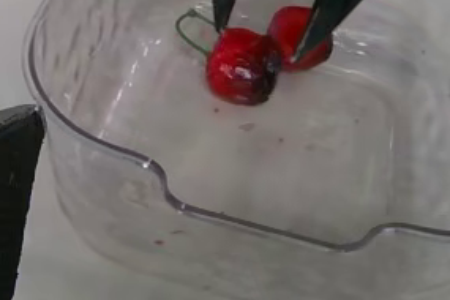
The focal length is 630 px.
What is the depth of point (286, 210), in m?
0.234
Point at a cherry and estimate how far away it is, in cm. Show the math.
Location: (247, 60)
Opposite edges: (230, 101), (255, 32)
Size in the image = √((255 - 230)² + (101 - 32)²) = 73 px
Real size ≈ 3.0 cm
Depth = focal length · real size / size in the image = 630 · 3.0 / 73 = 25.9 cm
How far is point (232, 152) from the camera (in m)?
0.249
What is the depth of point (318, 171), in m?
0.247
